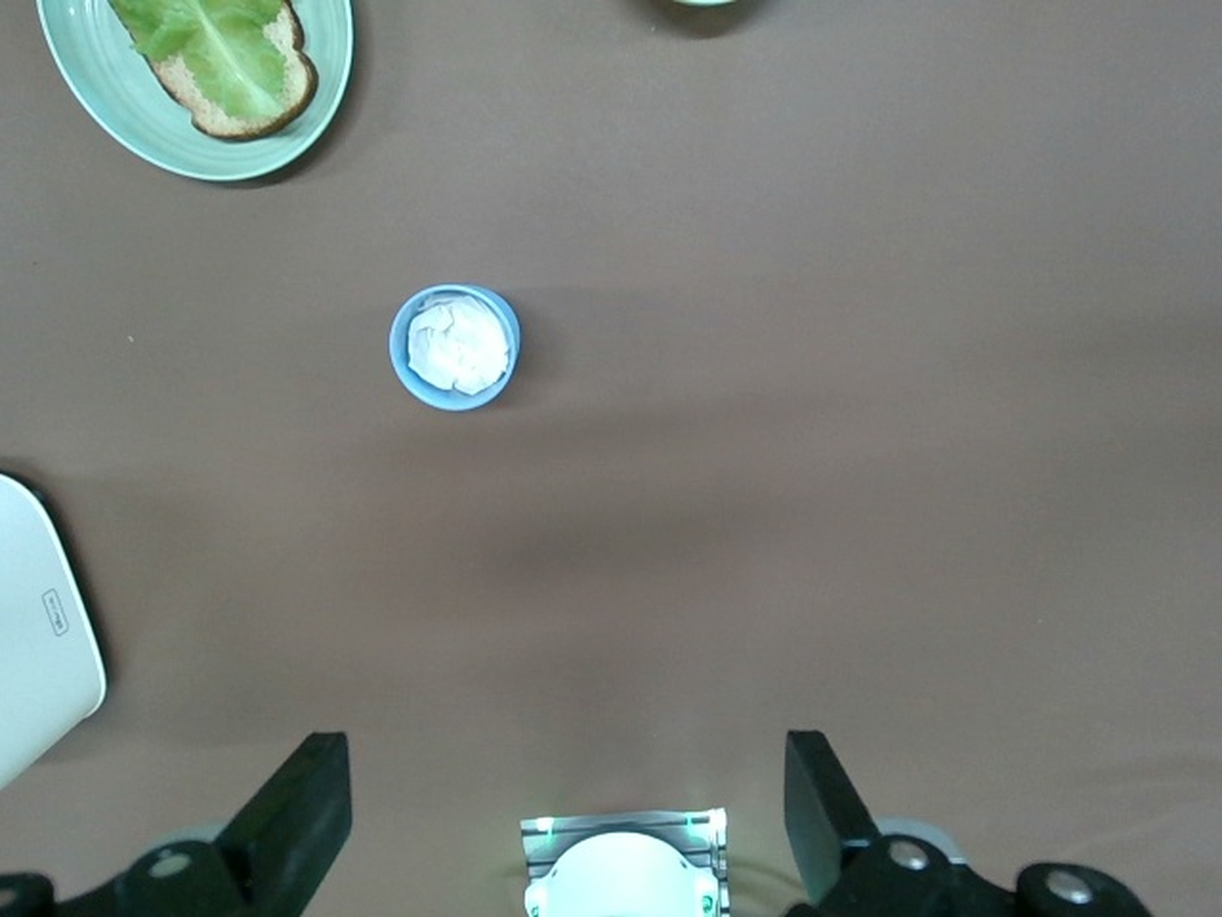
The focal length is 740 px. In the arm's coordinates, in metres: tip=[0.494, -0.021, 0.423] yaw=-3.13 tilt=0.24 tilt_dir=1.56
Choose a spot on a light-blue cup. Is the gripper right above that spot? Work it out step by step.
Light-blue cup: at (434, 396)
Where the gripper would land: (604, 367)
Gap right in the image ≈ -0.108 m
Gap up in the image ≈ 0.003 m
Image right, in the arm's axes = (cos(yaw), sin(yaw)) = (cos(-3.13), sin(-3.13)) = (-1.000, -0.012)
Image up, in the arm's axes = (-sin(yaw), cos(yaw)) = (0.012, -1.000)
Move = gap right · image right + gap up · image up = -0.108 · (-1.000, -0.012) + 0.003 · (0.012, -1.000) = (0.108, -0.002) m
Goal = tip + move = (0.494, -0.021) + (0.108, -0.002) = (0.602, -0.023) m
Distance to move = √(0.108² + (-0.002)²) = 0.108 m
Lined up (within 0.02 m)? 0.108 ≥ 0.02, so no
